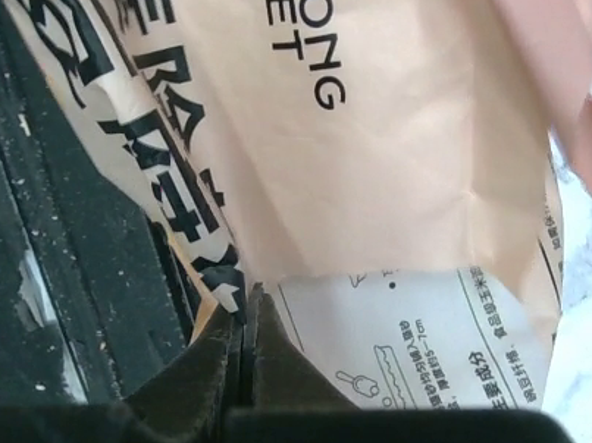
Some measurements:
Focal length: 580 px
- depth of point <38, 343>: 0.283 m
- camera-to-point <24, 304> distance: 0.279 m
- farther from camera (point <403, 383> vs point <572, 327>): point <572, 327>
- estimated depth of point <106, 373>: 0.287 m
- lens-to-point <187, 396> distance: 0.082 m
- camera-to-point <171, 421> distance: 0.071 m
